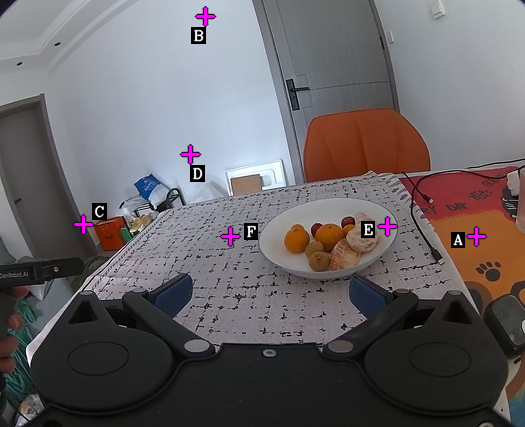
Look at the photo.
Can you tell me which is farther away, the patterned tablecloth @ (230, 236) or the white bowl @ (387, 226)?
Of the patterned tablecloth @ (230, 236) and the white bowl @ (387, 226), the more remote from the camera is the patterned tablecloth.
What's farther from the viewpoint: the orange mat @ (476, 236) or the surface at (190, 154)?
In this photo, of the orange mat @ (476, 236) and the surface at (190, 154), the more distant one is the surface at (190, 154).
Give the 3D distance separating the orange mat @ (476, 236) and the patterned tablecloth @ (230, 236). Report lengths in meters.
The distance from the orange mat @ (476, 236) to the patterned tablecloth @ (230, 236) is 0.44 m.
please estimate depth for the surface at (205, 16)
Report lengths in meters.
The distance from the camera to the surface at (205, 16) is 1.36 m.
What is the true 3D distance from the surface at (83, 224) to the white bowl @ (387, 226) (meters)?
Measured in 3D, the distance from the surface at (83, 224) to the white bowl @ (387, 226) is 2.97 m.
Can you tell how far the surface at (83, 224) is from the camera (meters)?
The camera is separated from the surface at (83, 224) by 2.20 m.
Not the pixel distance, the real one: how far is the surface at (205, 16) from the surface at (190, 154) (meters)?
The Euclidean distance from the surface at (205, 16) to the surface at (190, 154) measures 1.17 m.
